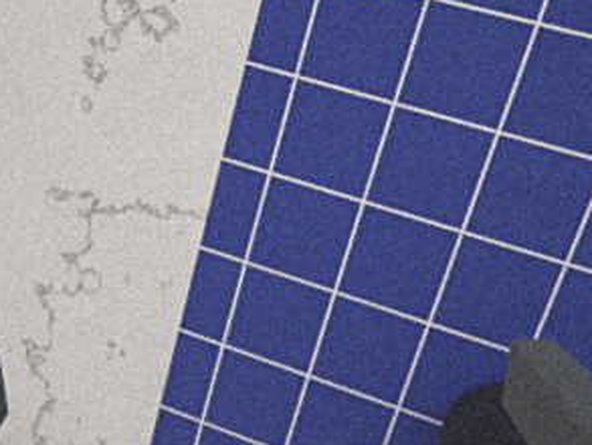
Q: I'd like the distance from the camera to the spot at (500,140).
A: I'd estimate 24.2 cm.
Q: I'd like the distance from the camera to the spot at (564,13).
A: I'd estimate 23.1 cm.
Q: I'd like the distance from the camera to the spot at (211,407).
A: I'd estimate 28.4 cm.
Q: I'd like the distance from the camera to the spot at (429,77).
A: I'd estimate 24.3 cm.
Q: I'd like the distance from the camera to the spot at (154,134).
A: I'd estimate 26.6 cm.
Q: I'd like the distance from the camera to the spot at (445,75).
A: I'd estimate 24.2 cm.
